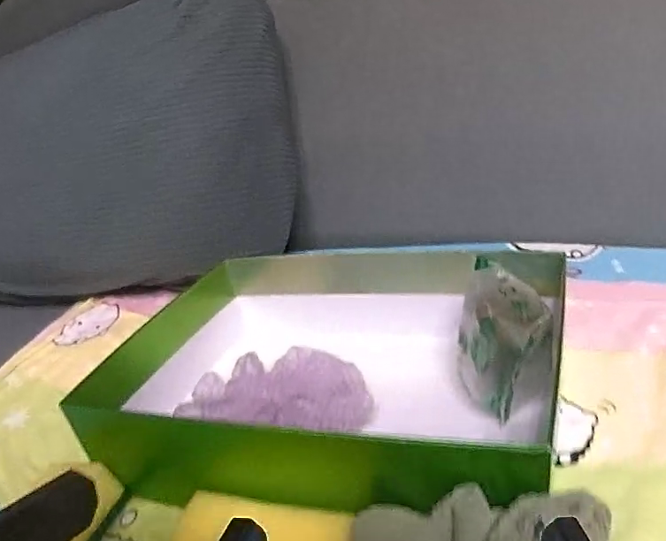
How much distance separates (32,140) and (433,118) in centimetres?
43.4

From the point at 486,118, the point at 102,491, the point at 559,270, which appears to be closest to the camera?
the point at 102,491

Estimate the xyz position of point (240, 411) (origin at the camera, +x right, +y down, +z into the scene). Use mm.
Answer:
(-53, 77, 296)

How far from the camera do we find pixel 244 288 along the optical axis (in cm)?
42.6

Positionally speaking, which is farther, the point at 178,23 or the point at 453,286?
the point at 178,23

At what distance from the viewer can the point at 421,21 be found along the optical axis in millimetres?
522

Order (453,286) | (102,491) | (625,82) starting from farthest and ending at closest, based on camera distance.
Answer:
(625,82)
(453,286)
(102,491)

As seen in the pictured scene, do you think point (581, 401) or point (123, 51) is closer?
point (581, 401)

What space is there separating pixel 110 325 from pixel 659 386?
45.6 cm

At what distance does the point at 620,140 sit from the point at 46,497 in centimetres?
52.5

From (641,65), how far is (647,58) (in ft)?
0.034

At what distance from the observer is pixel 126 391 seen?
1.060 ft

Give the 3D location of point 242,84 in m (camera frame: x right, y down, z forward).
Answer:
(-0.087, -0.177, 0.491)

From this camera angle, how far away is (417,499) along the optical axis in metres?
0.191

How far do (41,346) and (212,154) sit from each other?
23.6 cm

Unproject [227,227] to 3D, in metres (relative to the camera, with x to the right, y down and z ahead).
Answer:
(-0.097, -0.041, 0.499)

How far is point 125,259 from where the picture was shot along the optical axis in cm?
50.1

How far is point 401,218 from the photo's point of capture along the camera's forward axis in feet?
1.903

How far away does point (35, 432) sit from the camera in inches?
14.09

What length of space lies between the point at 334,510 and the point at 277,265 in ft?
0.727

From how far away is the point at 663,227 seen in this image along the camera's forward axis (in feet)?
1.522

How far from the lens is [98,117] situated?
0.489m

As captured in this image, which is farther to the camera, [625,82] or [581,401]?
[625,82]
